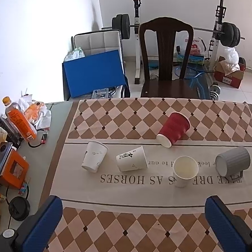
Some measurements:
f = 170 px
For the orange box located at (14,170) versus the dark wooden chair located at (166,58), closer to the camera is the orange box.
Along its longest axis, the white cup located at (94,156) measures ten centimetres.
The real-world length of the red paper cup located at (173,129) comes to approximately thirteen centimetres.
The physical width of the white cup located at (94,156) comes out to six centimetres.
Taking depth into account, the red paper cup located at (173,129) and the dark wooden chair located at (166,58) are ninety-five centimetres apart.
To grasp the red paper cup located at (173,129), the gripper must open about eight centimetres.
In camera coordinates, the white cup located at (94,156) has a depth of fifty-five centimetres.
